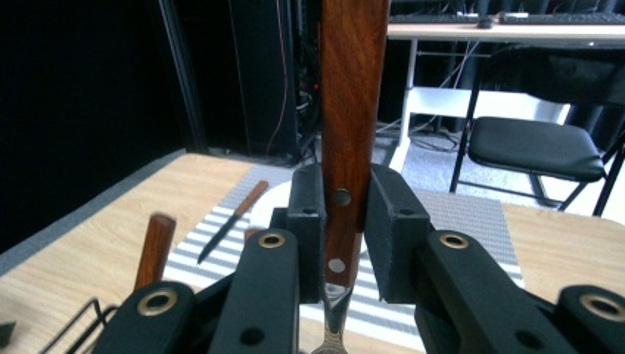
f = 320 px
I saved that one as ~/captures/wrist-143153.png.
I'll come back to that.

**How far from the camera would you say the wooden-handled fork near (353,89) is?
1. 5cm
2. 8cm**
2

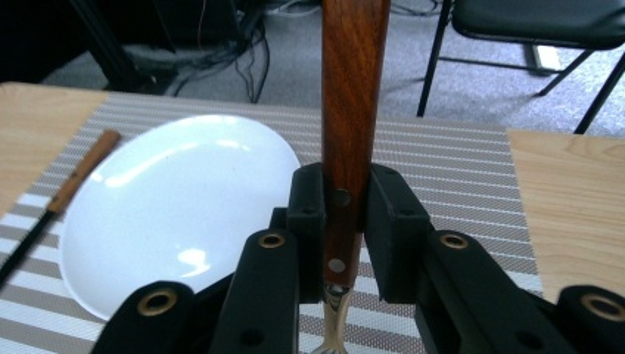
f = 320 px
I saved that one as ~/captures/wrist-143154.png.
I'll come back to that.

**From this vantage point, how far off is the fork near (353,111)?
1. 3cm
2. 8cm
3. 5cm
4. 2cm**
2

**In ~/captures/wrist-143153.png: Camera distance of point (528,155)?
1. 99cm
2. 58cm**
1

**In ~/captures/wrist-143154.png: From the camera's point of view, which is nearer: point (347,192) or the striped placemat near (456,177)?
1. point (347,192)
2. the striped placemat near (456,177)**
1

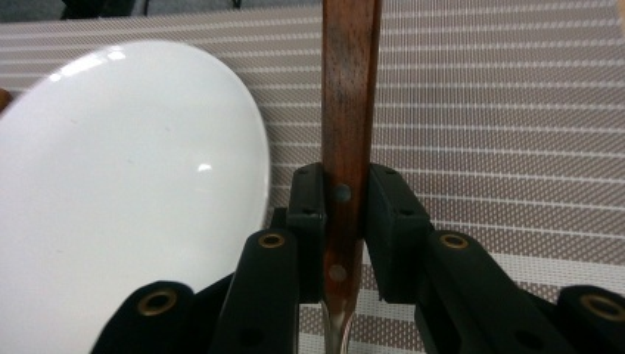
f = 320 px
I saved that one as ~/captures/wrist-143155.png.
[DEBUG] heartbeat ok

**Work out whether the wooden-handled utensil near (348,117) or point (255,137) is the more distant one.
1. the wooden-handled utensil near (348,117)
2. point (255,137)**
2

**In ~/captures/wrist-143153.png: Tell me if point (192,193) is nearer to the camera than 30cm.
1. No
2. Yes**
1

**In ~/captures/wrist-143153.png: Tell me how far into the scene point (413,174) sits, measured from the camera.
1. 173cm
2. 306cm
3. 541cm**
1

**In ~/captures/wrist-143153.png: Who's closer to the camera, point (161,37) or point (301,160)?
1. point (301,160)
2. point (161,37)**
2

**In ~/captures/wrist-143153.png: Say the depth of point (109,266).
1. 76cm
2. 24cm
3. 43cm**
3

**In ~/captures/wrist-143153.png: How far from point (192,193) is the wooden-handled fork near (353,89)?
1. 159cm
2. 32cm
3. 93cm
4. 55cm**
4

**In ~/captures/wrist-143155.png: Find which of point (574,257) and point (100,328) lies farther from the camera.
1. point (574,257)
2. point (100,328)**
2

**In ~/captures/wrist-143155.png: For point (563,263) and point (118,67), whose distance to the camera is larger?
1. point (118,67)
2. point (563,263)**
1

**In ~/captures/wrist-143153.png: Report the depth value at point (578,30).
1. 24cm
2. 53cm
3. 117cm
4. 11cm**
3

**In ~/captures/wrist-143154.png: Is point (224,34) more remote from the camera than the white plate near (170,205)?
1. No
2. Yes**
2

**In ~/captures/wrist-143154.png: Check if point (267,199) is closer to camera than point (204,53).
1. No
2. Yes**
2

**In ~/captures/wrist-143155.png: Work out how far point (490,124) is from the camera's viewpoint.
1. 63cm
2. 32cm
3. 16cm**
3

